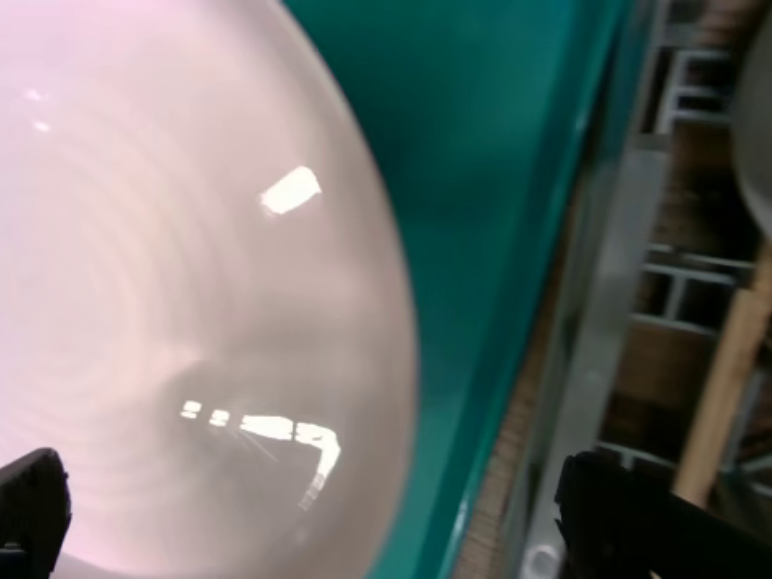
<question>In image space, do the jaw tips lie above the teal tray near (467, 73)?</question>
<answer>No.</answer>
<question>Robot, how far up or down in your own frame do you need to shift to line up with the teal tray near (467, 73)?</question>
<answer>Up by 6.3 centimetres.</answer>
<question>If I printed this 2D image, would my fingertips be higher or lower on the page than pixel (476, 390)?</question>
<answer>Lower.</answer>
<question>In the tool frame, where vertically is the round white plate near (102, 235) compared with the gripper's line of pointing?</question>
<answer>Up by 3.4 centimetres.</answer>
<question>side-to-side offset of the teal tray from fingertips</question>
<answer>Right by 6.2 centimetres.</answer>
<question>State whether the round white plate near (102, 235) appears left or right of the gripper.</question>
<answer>Left.</answer>
